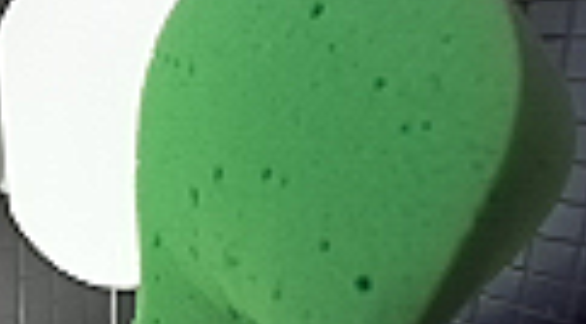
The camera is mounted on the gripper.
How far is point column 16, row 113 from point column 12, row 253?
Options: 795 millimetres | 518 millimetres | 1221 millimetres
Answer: 518 millimetres
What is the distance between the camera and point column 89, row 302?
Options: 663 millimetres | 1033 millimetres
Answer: 1033 millimetres
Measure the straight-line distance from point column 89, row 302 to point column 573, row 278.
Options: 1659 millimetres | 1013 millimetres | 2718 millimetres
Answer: 1013 millimetres
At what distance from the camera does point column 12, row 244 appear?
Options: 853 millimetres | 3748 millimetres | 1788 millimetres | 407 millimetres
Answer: 853 millimetres
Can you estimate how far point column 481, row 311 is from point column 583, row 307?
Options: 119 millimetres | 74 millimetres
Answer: 119 millimetres
